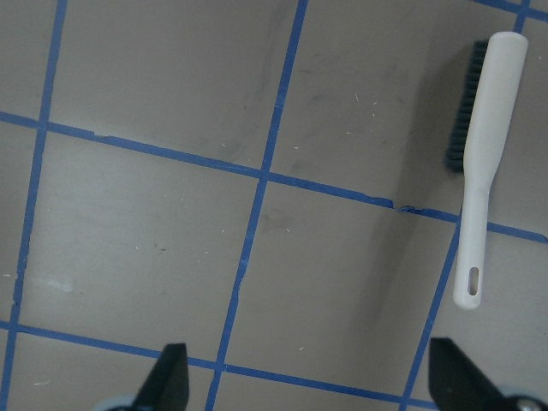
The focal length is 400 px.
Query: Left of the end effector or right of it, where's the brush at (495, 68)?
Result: Looks like right.
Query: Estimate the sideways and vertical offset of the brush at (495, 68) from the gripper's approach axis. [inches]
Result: Move 7.8 inches to the right and 6.6 inches up.
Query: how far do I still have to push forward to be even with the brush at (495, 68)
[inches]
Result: Estimated 9.7 inches.
